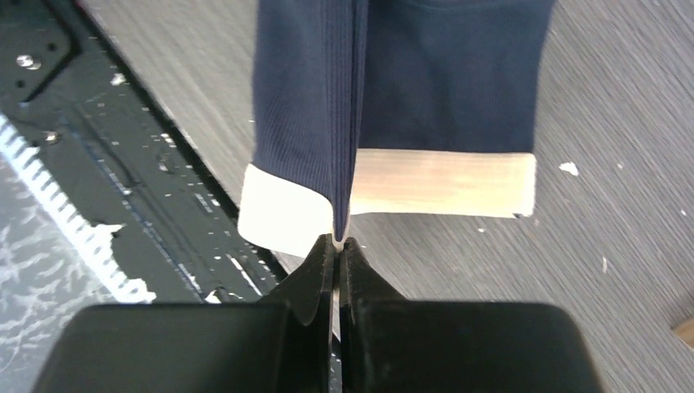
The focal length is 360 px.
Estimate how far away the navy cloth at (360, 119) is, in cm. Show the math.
Real span: about 16.8 cm
Edges: (255, 119), (534, 119)
Apparent span = 534 - 255 = 279 px
Depth = focal length * real span / apparent span = 360 * 16.8 / 279 = 21.7 cm
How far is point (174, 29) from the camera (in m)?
0.24
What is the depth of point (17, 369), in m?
0.32
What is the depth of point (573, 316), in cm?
22.6
